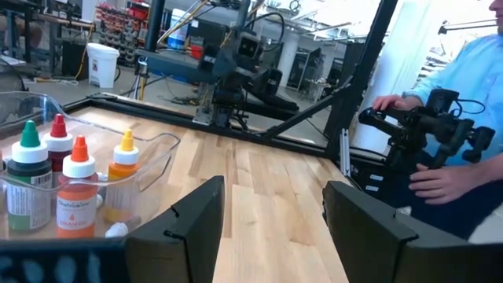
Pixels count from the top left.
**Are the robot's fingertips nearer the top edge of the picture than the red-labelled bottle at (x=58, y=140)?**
No.

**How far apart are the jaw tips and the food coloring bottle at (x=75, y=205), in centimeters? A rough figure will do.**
Looks like 25 centimeters.

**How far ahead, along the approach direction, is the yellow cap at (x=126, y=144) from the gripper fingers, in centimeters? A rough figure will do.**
Estimated 17 centimeters.

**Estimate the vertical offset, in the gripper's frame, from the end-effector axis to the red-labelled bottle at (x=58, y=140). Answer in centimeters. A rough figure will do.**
Go 3 centimeters down.

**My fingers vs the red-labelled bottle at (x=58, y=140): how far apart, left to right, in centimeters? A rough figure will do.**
It's 22 centimeters left.

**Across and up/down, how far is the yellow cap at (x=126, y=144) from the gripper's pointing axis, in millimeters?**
Shift 154 millimeters left and 42 millimeters down.

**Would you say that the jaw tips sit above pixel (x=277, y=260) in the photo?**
Yes.

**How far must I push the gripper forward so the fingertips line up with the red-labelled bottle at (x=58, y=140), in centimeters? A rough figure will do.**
Still 16 centimeters.

